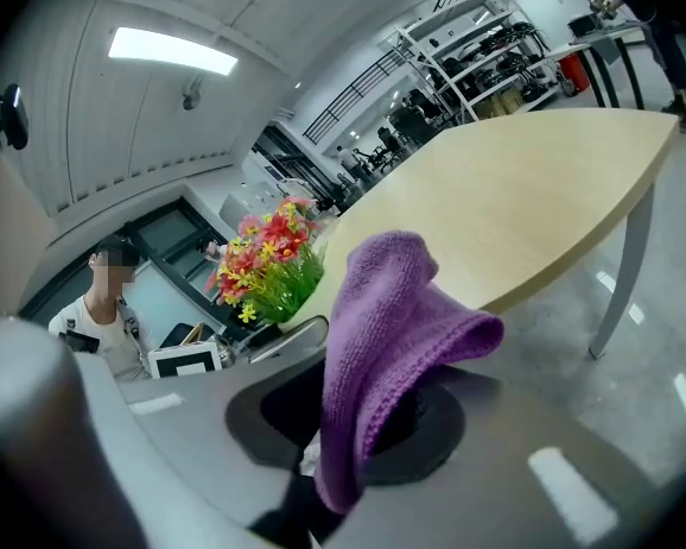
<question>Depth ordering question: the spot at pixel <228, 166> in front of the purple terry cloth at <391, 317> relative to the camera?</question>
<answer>nope</answer>
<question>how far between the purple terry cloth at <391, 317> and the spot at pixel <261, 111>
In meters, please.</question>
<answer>3.78 m</answer>
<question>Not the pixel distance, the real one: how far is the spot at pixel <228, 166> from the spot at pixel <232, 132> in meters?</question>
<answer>0.67 m</answer>
